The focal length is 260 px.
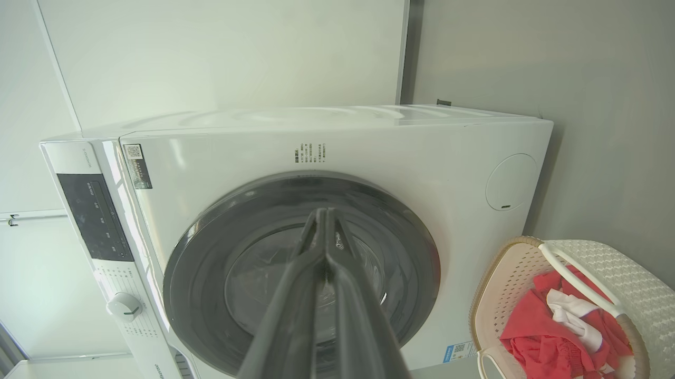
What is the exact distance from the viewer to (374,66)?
0.952 metres

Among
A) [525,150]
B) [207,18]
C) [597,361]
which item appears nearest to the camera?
[597,361]

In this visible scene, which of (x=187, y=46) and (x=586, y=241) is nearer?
(x=586, y=241)

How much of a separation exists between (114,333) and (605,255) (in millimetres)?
2082

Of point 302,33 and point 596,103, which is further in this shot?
point 302,33

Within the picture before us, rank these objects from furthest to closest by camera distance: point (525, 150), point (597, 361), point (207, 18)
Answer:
1. point (207, 18)
2. point (525, 150)
3. point (597, 361)

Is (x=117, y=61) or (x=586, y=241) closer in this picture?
(x=586, y=241)

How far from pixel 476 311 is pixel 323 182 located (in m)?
0.405

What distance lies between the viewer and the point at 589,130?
1.366ft

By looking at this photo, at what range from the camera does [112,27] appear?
795mm

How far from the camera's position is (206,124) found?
447mm

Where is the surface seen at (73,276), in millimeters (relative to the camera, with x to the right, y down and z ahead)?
(-1352, 337, 1285)

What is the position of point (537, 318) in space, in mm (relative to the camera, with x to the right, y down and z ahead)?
(338, 184, 434)

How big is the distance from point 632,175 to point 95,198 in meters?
0.822

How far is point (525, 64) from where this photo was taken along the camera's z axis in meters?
0.531

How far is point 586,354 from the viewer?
0.354 m

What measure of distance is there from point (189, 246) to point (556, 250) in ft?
1.732

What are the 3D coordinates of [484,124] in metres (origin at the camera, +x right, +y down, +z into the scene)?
(0.245, -0.143, 0.431)

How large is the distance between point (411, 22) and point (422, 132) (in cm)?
76.7

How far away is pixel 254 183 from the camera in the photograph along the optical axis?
1.288 feet

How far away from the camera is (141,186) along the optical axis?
0.399m

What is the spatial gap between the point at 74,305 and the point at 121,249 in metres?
1.465

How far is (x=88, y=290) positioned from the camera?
1.326m
